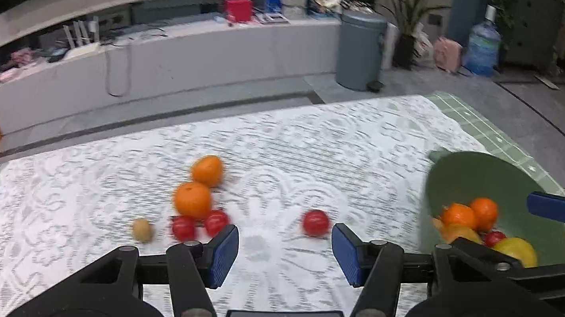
Operator: Out of the red fruit near <315, 220> and the grey bin near <361, 42>, which is the smaller object in actual size?
Robot: the red fruit
Operator: If the robot picked up the red fruit near <315, 220>, would it need to carry it left or right to reach the big yellow-orange fruit near <207, 171>?
Robot: left
Operator: The big yellow-orange fruit near <207, 171> is fixed in place; which horizontal direction should the grey bin near <361, 42> be shifted to reach it?
Robot: left
Operator: which direction in depth does the red fruit near <315, 220> travel to get to the grey bin near <361, 42>: farther from the camera or closer to it?
Robot: farther
Operator: The big yellow-orange fruit near <207, 171> is fixed. To meet it, should the grey bin near <361, 42> go farther from the camera or closer to the camera? Reply with one of those two words.
Robot: closer
